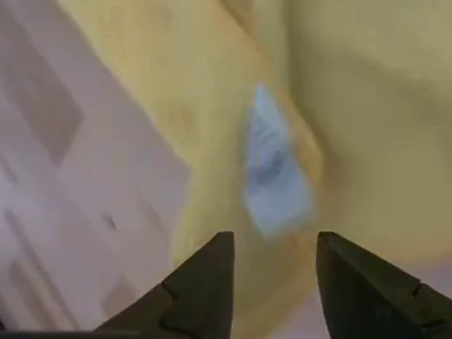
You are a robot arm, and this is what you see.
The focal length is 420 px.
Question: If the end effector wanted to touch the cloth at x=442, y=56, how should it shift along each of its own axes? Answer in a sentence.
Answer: To land the fingertips on the cloth at x=442, y=56, translate the gripper 5 cm right, 5 cm up and 3 cm forward.

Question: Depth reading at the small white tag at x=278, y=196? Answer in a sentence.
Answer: The depth of the small white tag at x=278, y=196 is 13 cm.

